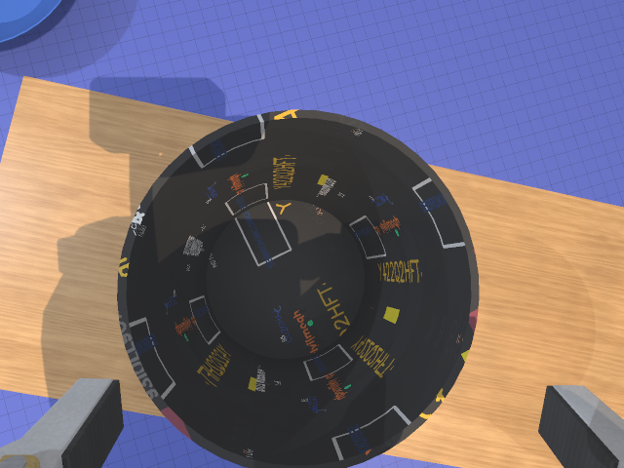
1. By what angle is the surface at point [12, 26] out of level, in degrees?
39
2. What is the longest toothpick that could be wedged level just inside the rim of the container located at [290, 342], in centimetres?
12.1
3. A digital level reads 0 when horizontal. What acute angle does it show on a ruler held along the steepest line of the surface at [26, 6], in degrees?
1
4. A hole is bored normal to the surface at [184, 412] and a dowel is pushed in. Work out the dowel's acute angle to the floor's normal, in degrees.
90
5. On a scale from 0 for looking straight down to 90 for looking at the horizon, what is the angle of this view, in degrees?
7
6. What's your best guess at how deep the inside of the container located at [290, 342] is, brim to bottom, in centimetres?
17.7
